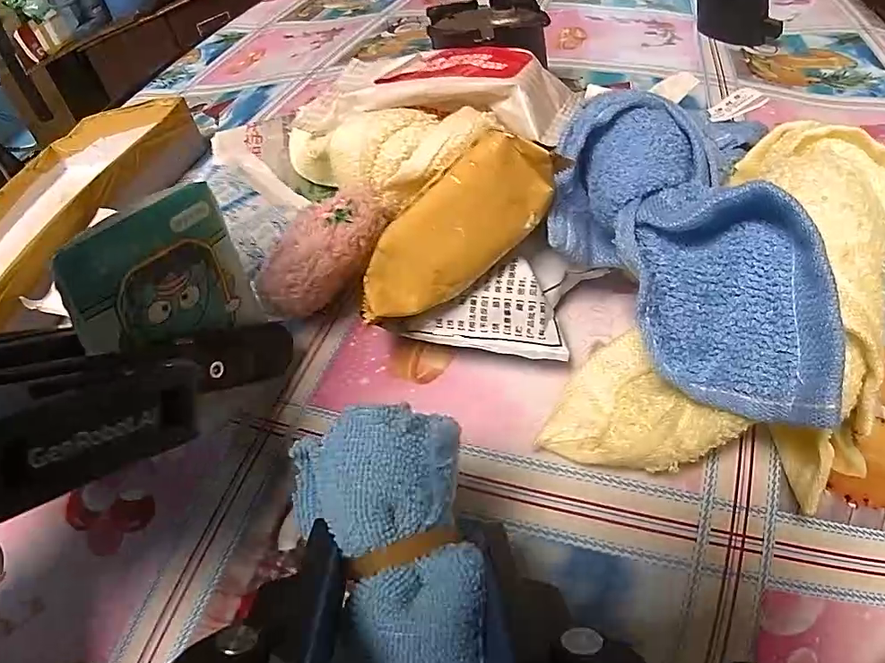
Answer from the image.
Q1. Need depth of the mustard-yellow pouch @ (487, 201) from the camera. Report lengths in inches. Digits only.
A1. 5.9

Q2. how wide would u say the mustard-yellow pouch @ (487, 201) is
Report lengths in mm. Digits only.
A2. 31

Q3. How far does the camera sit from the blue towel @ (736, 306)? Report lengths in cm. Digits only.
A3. 12.4

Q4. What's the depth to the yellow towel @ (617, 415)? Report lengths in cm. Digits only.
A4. 15.0

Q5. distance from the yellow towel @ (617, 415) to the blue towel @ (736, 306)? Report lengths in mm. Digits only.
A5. 46

